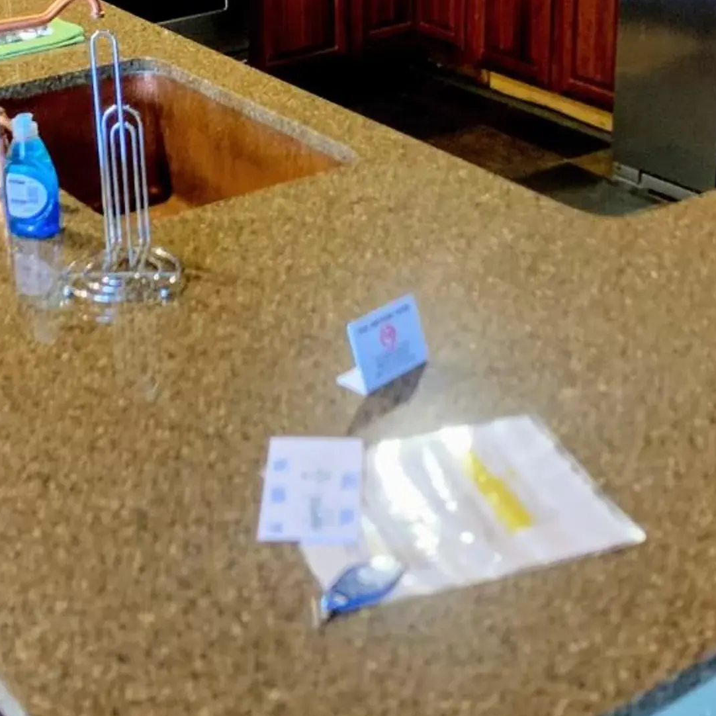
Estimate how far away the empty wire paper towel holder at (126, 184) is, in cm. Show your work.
Edges: (107, 29), (83, 301)
True span ≈ 31.3 cm
Apparent span = √((107 - 83)² + (301 - 29)²) = 273 px
Focal length ≈ 1480 px
Distance from the camera = focal length · true span / apparent span = 1480 · 31.3 / 273 = 169.7 cm
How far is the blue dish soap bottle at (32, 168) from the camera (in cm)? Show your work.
Edges: (25, 113), (35, 239)
True span ≈ 15.4 cm
Apparent span = √((35 - 25)² + (239 - 113)²) = 126 px
Distance from the camera = focal length · true span / apparent span = 1480 · 15.4 / 126 = 180.9 cm
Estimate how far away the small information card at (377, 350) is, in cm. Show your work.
Edges: (337, 379), (425, 335)
True span ≈ 9.6 cm
Apparent span = √((425 - 337)² + (379 - 335)²) = 98 px
Distance from the camera = focal length · true span / apparent span = 1480 · 9.6 / 98 = 145.0 cm
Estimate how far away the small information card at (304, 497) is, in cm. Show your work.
Edges: (310, 436), (310, 545)
True span ≈ 9.4 cm
Apparent span = 545 - 436 = 109 px
Distance from the camera = focal length · true span / apparent span = 1480 · 9.4 / 109 = 127.6 cm
